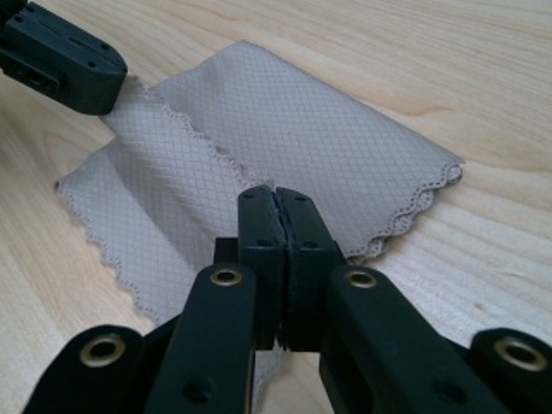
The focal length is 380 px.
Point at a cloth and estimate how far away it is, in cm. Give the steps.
Position in the image: (242, 125)
Opposite edges: (84, 223), (393, 120)
Size in pixels = √((393 - 84)² + (223 - 120)²) = 326 px
Real size ≈ 13.9 cm
Distance from the camera = focal length · real size / size in pixels = 380 · 13.9 / 326 = 16.2 cm
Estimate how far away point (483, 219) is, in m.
0.133
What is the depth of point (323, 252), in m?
0.076
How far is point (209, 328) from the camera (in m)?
0.058
